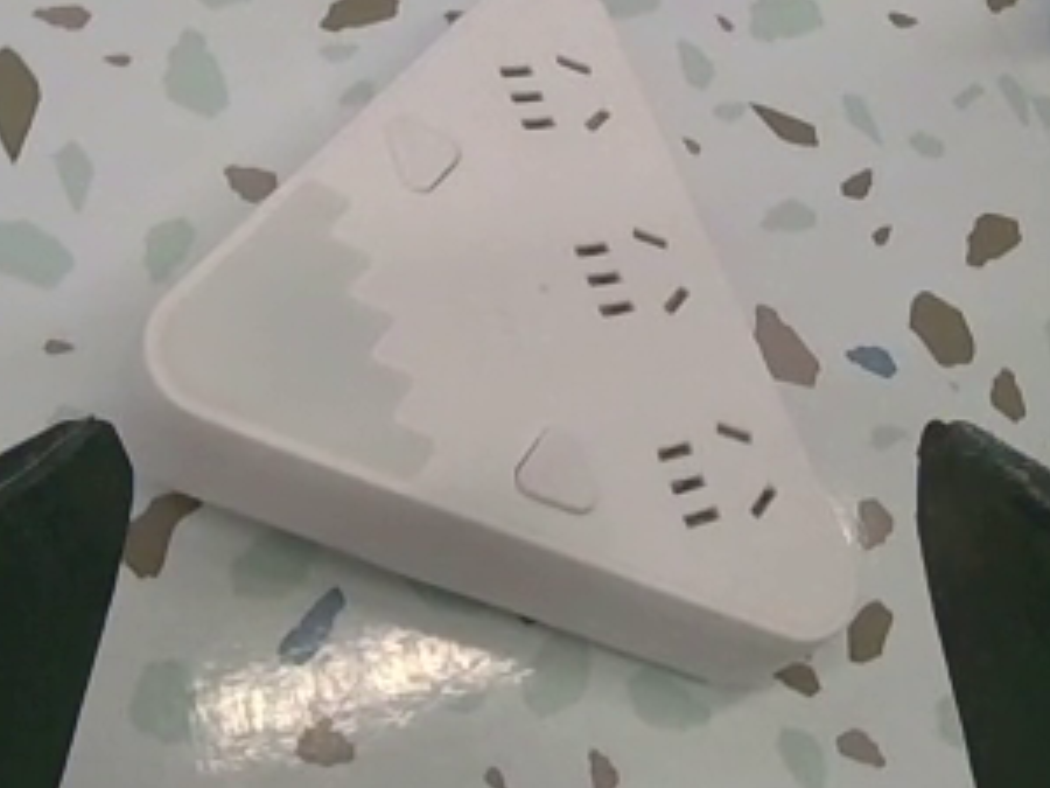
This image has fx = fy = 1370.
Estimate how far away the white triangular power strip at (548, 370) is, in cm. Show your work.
Real size: about 10.0 cm
Edges: (255, 517), (727, 281)
Apparent size = sqrt((727 - 255)^2 + (517 - 281)^2) = 528 px
Distance from the camera = focal length * real size / apparent size = 1370 * 10.0 / 528 = 25.9 cm
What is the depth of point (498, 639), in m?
0.26
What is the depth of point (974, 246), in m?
0.33
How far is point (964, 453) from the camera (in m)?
0.13
